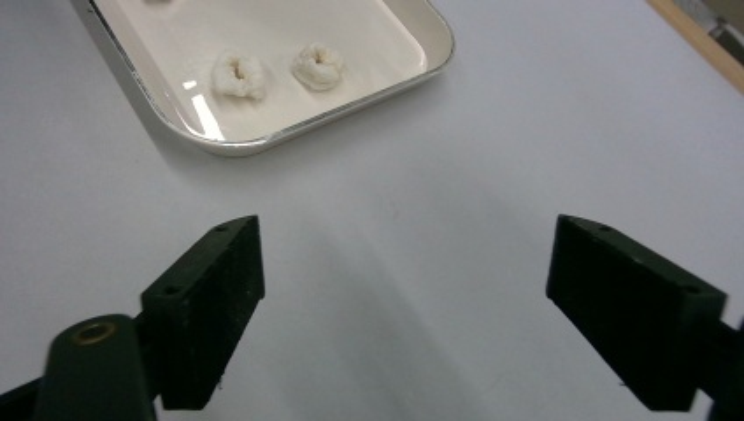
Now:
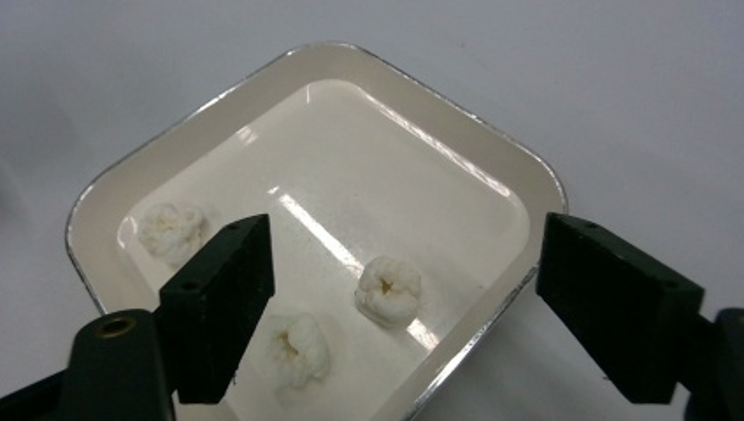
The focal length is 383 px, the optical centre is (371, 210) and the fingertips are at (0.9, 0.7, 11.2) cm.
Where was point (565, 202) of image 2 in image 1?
[451, 50]
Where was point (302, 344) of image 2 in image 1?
[249, 70]
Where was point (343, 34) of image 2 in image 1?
out of view
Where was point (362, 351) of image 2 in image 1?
[289, 97]
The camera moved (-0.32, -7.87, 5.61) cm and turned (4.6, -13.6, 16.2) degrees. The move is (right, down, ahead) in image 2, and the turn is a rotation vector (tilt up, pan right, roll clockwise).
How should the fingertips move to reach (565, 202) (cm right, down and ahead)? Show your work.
Match in image 1: (451, 50)
Lens distortion: small
With the camera's turn undone = (451, 50) rotated by (-4.6, 13.6, -16.2) degrees = (500, 46)
Shift in y = 46 − 202 = -156 px
Pixels from centre = 46 − 210 = -164 px
Depth = (focal length × move down − pixels from centre × move ahead) ÷ shift = (383 × (-7.87) − (-164) × 5.61) ÷ (-156) = (-3014.21 − (-920.04)) ÷ (-156) = -2094.17 ÷ (-156) = 13.4 cm
Right of the camera = (x − centre x) × depth ÷ focal length = (565 − 371) × 13.4 ÷ 383 = 6.8 cm
Down from the camera = (y − centre y) × depth ÷ focal length = (202 − 210) × 13.4 ÷ 383 = -0.3 cm
Offset = (right, down, depth) − fingertips = (6.8, -0.3, 13.4) − (0.9, 0.7, 11.2) = (5.9, -1.0, 2.2) cm
If I closed now, would that point be between the fingertips? no
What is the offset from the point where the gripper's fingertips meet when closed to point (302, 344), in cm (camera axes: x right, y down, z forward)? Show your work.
Match in image 1: (249, 70)
Lens distortion: small
With the camera's turn undone = (249, 70) rotated by (-4.6, 13.6, -16.2) degrees = (317, 134)
Shift in y = 134 − 344 = -210 px
Pixels from centre = 134 − 210 = -76 px
Depth = (focal length × move down − pixels from centre × move ahead) ÷ shift = (383 × (-7.87) − (-76) × 5.61) ÷ (-210) = (-3014.21 − (-426.36)) ÷ (-210) = -2587.85 ÷ (-210) = 12.3 cm
Right of the camera = (x − centre x) × depth ÷ focal length = (302 − 371) × 12.3 ÷ 383 = -2.2 cm
Down from the camera = (y − centre y) × depth ÷ focal length = (344 − 210) × 12.3 ÷ 383 = 4.3 cm
Offset = (right, down, depth) − fingertips = (-2.2, 4.3, 12.3) − (0.9, 0.7, 11.2) = (-3.1, 3.6, 1.1) cm
If I closed now, would that point be between the fingertips? no
